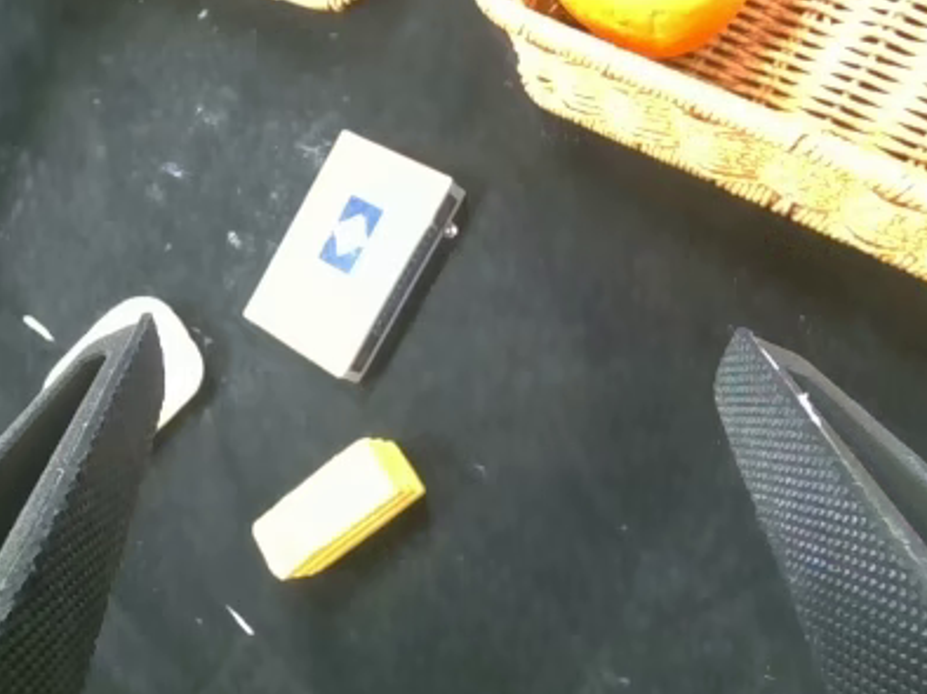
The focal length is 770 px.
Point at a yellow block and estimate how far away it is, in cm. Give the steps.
Location: (337, 509)
Edges: (266, 561), (405, 457)
Size in the image = sqrt((405 - 266)^2 + (561 - 457)^2) = 174 px
Real size: about 7.2 cm
Distance = focal length * real size / size in the image = 770 * 7.2 / 174 = 31.9 cm
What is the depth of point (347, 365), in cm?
33.4
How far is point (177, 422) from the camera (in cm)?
38.7
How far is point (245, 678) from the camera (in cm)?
35.0
